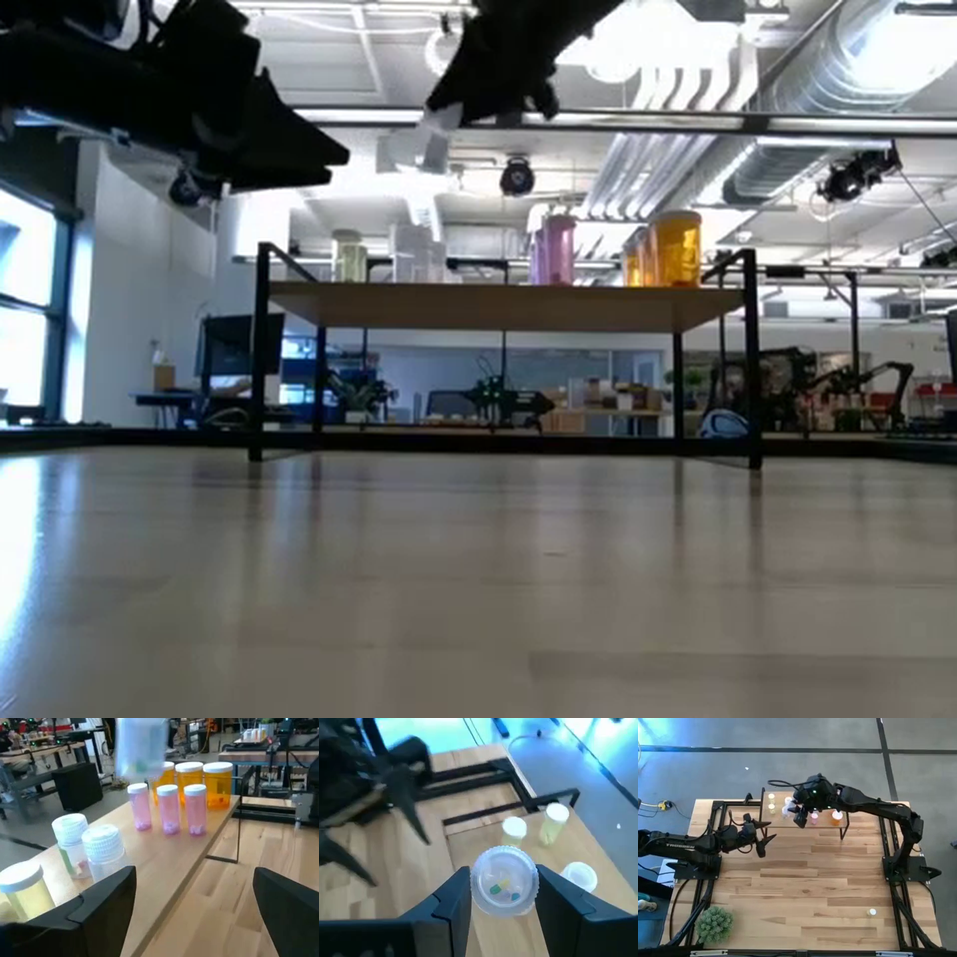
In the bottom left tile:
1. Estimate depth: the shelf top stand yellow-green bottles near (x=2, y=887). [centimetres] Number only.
15.1
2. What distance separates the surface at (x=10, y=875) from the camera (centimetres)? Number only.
15.7
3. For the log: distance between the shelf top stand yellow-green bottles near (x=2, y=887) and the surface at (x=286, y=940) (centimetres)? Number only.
16.0
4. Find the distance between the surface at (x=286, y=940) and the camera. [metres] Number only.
0.078
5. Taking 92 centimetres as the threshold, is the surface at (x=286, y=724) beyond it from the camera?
yes
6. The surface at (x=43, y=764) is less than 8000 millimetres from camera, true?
yes
